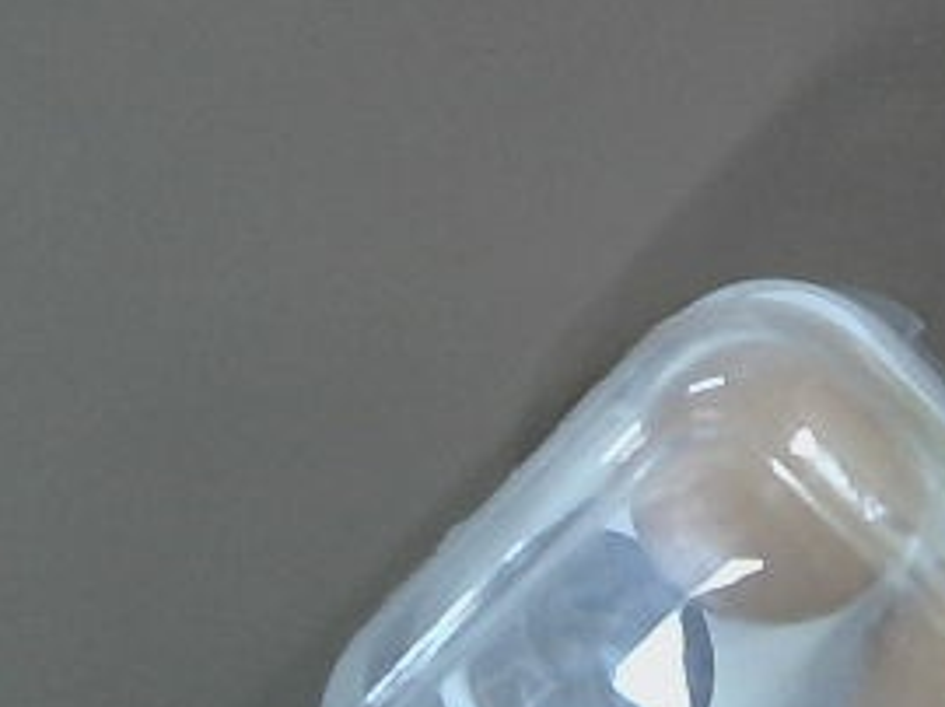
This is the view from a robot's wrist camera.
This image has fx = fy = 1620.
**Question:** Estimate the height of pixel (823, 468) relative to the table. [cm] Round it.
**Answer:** ~5 cm

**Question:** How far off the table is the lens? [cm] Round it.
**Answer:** ~27 cm

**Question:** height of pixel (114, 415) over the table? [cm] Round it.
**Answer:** ~0 cm

